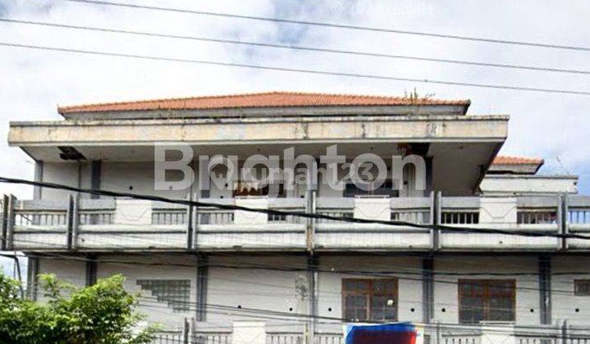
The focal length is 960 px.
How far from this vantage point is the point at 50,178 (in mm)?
27450

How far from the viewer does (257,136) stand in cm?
2498

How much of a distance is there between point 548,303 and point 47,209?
13.0 metres

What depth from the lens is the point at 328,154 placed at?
84.4ft

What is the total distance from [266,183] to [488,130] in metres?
6.22

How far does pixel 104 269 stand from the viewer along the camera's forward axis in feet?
83.5

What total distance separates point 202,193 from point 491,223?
794cm

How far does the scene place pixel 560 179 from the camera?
35580mm

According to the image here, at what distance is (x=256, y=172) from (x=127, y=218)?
3.98m

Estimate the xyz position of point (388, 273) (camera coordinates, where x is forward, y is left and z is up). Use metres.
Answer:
(24.65, -2.39, -2.59)

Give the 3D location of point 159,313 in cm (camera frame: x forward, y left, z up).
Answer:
(2488, 349, -365)

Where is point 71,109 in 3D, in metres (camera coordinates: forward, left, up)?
(27.86, 6.47, 1.81)

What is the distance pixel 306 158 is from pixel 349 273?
11.3 ft

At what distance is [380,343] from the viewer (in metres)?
23.0

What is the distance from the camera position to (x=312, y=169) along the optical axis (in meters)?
26.1

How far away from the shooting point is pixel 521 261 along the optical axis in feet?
80.4

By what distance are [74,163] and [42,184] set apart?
15.5 metres

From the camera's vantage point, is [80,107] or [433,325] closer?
[433,325]

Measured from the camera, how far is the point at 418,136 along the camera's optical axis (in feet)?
80.2
